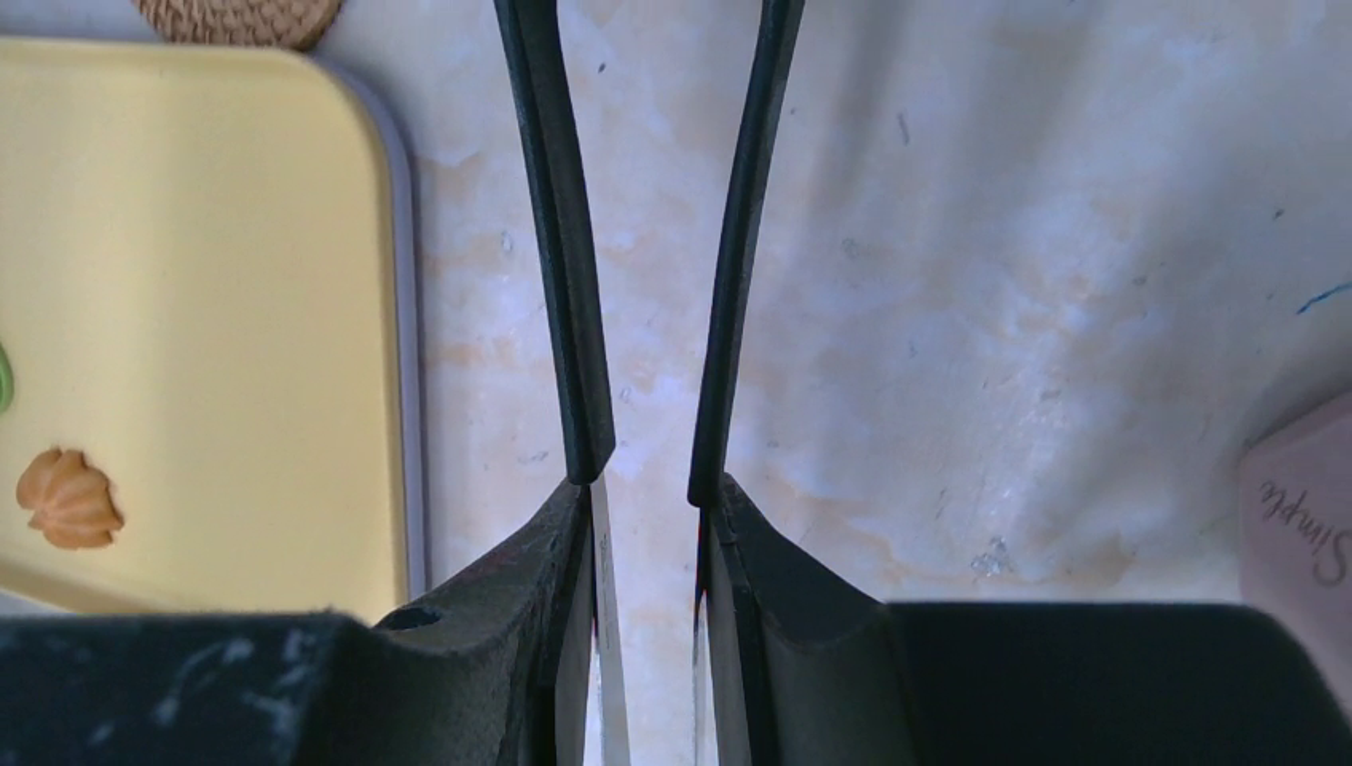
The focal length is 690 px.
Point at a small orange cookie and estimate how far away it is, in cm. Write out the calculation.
Position in the image: (62, 487)
Endpoints: (30, 466), (112, 542)
Apparent size = √((112 − 30)² + (542 − 466)²) = 112 px
Actual size ≈ 4.3 cm
Depth = focal length × actual size / apparent size = 690 × 4.3 / 112 = 26.5 cm
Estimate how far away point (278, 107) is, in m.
0.207
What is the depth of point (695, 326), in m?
0.198
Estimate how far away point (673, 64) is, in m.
0.181
